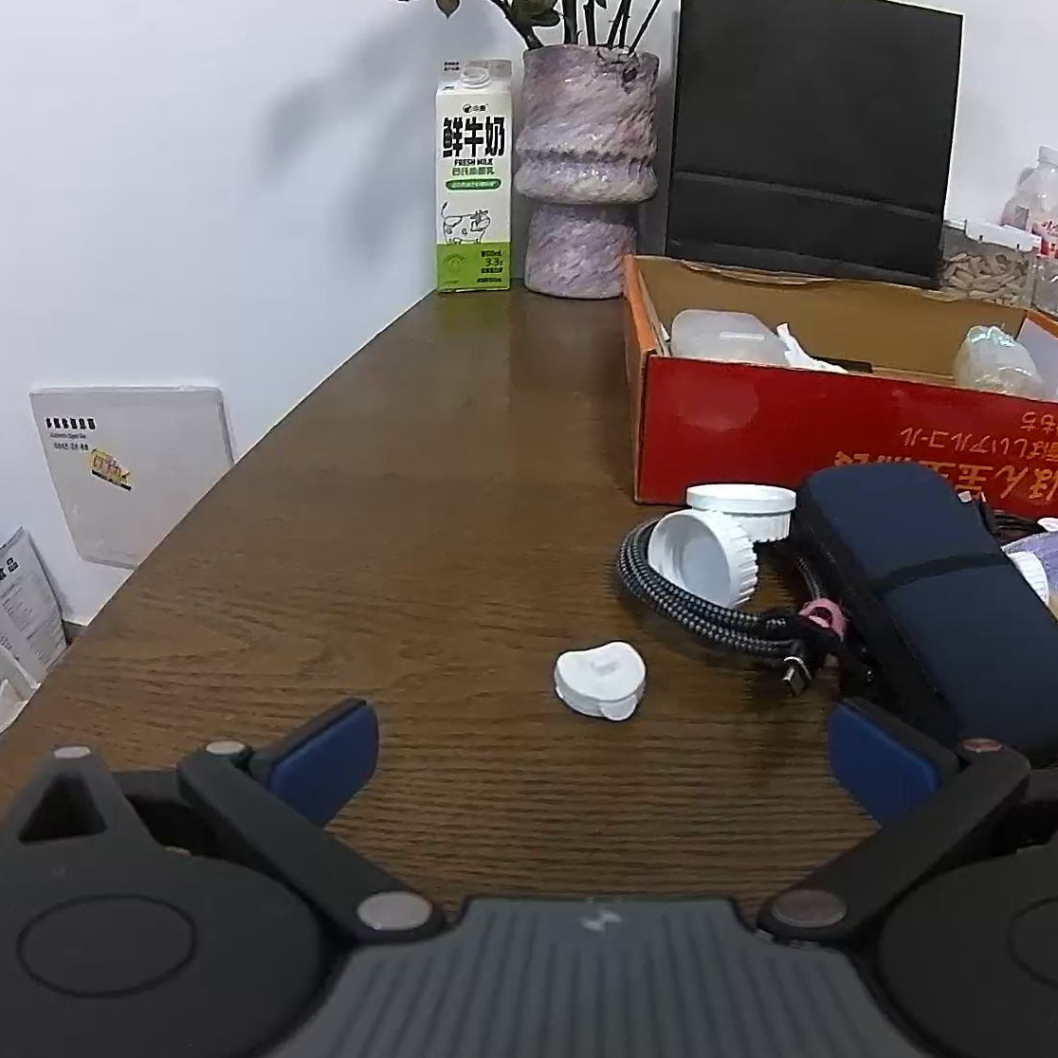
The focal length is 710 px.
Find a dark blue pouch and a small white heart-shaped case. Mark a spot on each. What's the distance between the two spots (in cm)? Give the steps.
Dark blue pouch: at (943, 617), depth ≈ 20.8 cm
Small white heart-shaped case: at (599, 679), depth ≈ 21.7 cm
Offset across the image ≈ 11.2 cm
Depth offset = 21.7 − 20.8 = 0.9 cm
Distance = √(offset across the image² + depth offset²) = √(11.2² + 0.9²) = 11.2 cm
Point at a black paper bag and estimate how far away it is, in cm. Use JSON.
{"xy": [811, 134], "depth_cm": 54.4}
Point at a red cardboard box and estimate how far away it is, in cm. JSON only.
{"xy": [896, 447], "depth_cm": 30.2}
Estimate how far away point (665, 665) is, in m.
0.24
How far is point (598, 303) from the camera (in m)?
0.64
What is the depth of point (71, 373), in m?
0.86
